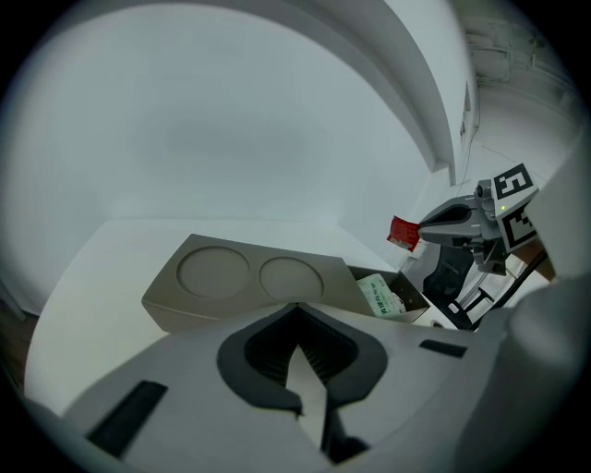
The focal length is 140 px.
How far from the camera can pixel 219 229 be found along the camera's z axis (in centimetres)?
32.0

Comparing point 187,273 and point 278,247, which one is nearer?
point 187,273

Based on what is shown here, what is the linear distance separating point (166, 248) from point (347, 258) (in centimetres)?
43.6

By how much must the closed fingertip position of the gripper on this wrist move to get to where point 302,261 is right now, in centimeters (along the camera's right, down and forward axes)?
(0.2, -1.6, 9.0)

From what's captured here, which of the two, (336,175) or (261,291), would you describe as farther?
(336,175)

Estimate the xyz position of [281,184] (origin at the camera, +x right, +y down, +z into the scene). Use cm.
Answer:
(-4.3, -15.4, 39.9)

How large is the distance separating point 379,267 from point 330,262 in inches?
11.10

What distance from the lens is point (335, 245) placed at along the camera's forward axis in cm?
43.0

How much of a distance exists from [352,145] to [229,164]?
0.412 meters

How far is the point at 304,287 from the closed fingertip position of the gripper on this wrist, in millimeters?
50

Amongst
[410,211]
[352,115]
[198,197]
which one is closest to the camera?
[198,197]

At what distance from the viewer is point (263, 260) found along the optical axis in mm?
178

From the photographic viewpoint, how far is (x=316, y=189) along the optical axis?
0.463 meters

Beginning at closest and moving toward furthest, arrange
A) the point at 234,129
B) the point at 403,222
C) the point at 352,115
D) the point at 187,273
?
the point at 187,273
the point at 403,222
the point at 234,129
the point at 352,115

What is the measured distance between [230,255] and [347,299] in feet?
0.515

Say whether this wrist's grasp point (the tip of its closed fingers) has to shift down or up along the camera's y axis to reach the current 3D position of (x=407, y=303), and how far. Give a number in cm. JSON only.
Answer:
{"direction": "down", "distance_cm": 10.1}

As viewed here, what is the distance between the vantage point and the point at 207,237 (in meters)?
0.179

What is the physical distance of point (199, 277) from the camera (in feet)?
0.415

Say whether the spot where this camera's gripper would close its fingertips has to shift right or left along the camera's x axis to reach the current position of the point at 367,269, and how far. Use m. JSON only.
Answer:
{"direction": "right", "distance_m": 0.137}

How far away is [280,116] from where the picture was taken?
0.293 m

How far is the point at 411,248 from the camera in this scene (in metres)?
0.216

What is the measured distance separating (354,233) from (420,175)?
762 millimetres

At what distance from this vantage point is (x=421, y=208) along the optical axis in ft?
3.576

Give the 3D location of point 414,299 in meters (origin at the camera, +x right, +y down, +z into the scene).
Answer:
(0.266, 0.143, 0.242)

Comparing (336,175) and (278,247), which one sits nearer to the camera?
(278,247)

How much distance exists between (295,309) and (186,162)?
37.7 centimetres

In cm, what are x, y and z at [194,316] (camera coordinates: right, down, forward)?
(-8.6, 6.8, 9.3)
